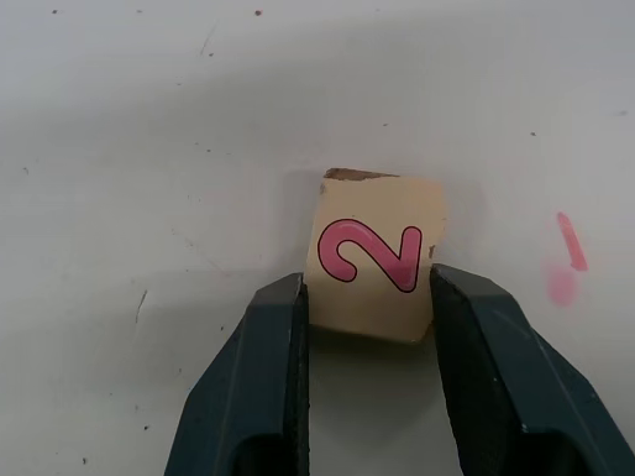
Is the spot at pixel column 552, row 280 in excess of 2.6 inches from the lens?
yep
Is it the case that the spot at pixel column 35, row 376 lies farther from the camera than the spot at pixel column 95, row 166?
nope
How far away from the viewer does the spot at pixel column 51, row 460 sit? A rough figure will do.
4 inches
Give me the direct distance from the spot at pixel column 159, row 369 to the spot at pixel column 552, row 280. A rough figure will do.
3 inches
How far from the camera would you say the spot at pixel column 536, row 204 is? A rough figure will do.
5 inches
